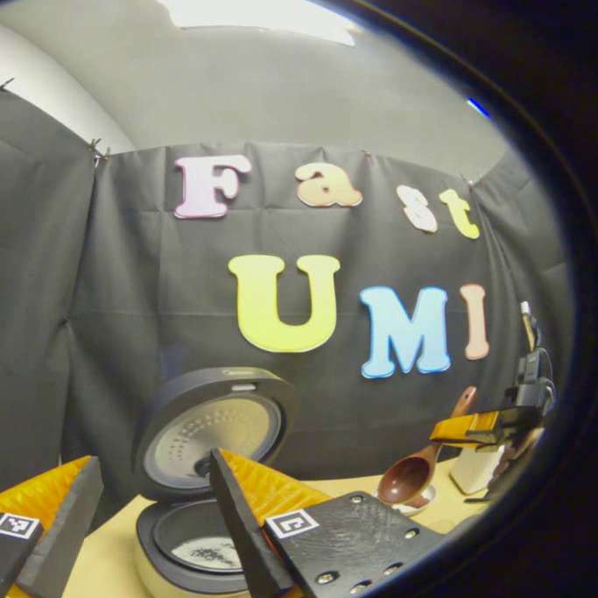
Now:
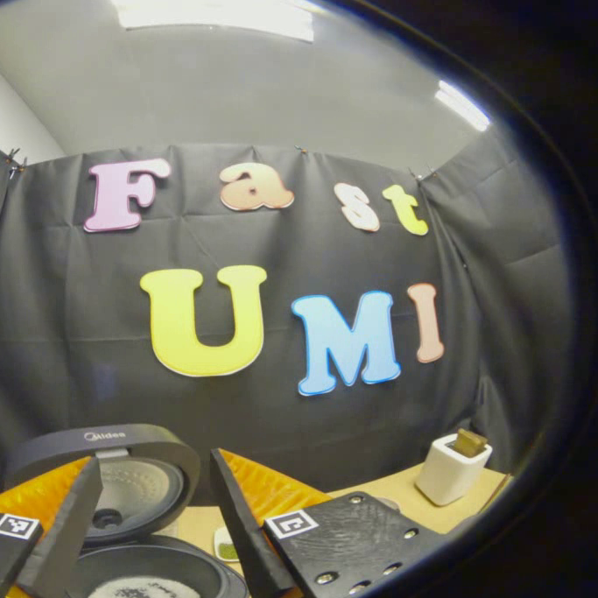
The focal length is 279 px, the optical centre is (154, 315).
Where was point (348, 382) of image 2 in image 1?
[405, 369]
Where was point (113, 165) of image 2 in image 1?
[197, 159]
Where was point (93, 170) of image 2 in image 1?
[178, 162]
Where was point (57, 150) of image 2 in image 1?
[128, 143]
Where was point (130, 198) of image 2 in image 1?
[215, 189]
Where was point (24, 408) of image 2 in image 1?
[111, 375]
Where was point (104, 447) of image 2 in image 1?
[240, 376]
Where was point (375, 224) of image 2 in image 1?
[433, 225]
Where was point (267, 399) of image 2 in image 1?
[335, 378]
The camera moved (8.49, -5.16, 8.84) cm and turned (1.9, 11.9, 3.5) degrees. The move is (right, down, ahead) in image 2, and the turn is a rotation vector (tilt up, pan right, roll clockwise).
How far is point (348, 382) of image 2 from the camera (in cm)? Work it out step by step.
In image 1: (405, 369)
Lens distortion: too large to triangulate
Depth ≈ 64.6 cm
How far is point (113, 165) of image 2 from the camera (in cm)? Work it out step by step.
In image 1: (197, 159)
Lens distortion: too large to triangulate
Depth ≈ 91.7 cm
